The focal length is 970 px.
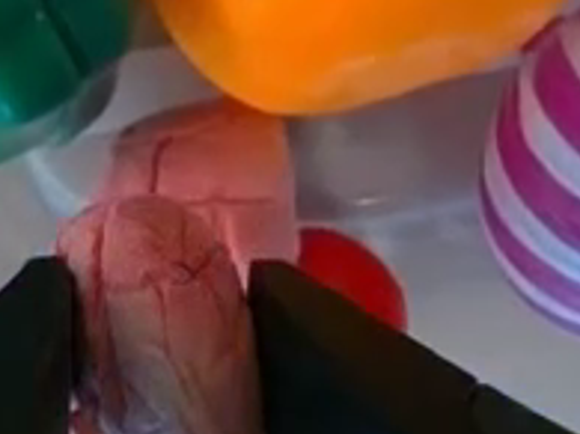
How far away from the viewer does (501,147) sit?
0.425 feet

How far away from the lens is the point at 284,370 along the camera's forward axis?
9.4 centimetres

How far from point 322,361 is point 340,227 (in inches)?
3.24

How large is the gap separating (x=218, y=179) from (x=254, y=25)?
2.4 cm

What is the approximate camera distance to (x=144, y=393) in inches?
3.66

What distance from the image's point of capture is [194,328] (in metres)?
0.095

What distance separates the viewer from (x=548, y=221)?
0.406ft

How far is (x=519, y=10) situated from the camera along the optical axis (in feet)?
0.375

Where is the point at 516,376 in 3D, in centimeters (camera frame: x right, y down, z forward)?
(3.7, 2.7, 17.9)

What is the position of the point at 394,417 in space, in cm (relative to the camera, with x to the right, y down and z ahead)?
(0.7, 1.4, 7.4)

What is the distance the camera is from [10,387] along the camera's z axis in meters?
0.072

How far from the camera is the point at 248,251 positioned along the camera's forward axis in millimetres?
117

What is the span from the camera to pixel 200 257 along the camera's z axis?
0.098 m

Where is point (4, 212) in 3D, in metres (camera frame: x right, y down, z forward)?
(-0.049, -0.001, 0.159)

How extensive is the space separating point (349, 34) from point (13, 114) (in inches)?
1.49

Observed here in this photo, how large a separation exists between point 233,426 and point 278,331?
1.0cm
